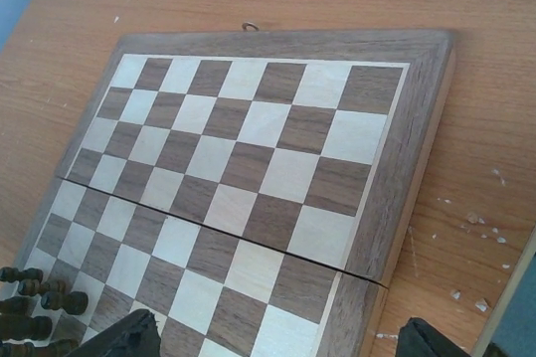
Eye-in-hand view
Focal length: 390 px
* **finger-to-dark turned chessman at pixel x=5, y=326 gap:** 9.4 inches
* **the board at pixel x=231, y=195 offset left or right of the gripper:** Left: 1.2 inches
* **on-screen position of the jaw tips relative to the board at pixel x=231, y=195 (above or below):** Below
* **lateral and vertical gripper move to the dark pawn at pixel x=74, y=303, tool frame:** Left: 5.4 inches; down: 4.3 inches
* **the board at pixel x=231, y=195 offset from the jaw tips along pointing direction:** 5.6 inches
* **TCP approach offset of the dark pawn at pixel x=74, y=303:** 4.9 inches
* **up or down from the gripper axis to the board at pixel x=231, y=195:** Down
